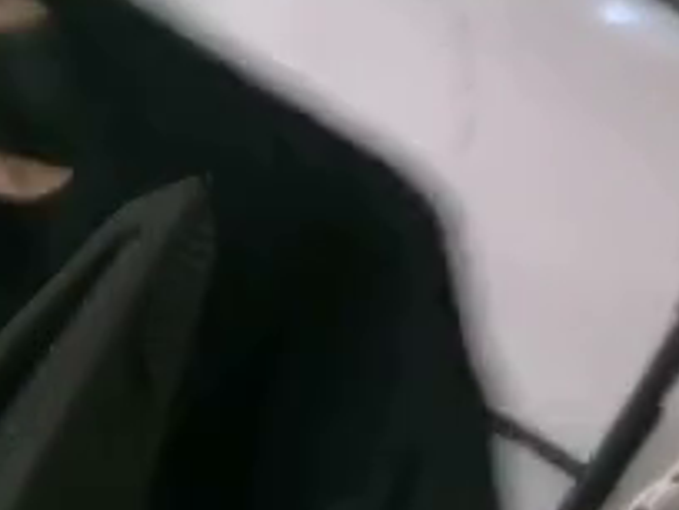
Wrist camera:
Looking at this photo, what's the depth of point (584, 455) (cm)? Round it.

116 centimeters from the camera.

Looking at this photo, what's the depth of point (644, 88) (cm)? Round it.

145 centimeters from the camera.

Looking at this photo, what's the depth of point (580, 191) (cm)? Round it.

135 centimeters from the camera.

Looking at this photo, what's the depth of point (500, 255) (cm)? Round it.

129 centimeters from the camera.

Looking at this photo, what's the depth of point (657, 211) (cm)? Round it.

134 centimeters from the camera.

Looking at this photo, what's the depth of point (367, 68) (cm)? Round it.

144 centimeters from the camera.

